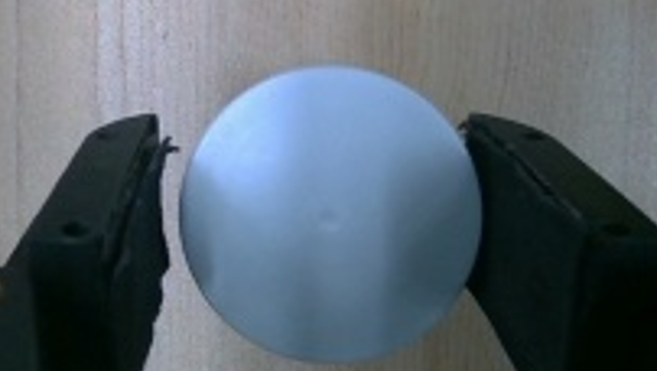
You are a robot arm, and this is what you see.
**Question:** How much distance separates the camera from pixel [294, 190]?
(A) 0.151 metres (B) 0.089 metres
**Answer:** B

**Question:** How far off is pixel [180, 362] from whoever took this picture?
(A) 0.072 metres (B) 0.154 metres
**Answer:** B

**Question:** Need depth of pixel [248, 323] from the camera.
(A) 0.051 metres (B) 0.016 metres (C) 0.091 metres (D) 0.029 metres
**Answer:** C

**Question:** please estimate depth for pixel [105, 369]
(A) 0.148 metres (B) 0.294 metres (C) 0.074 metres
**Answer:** C

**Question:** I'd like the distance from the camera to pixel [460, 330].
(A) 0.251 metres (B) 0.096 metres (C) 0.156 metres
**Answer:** C

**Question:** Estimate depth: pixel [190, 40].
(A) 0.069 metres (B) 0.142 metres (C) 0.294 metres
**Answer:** B

